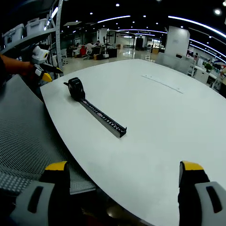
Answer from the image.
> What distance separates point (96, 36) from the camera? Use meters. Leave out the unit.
5.101
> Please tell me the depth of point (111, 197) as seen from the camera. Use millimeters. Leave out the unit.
145
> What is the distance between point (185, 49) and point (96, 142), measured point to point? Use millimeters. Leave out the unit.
6512
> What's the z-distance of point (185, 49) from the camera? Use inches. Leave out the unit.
145.6
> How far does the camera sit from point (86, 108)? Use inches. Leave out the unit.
13.8
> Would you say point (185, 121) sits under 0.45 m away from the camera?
yes
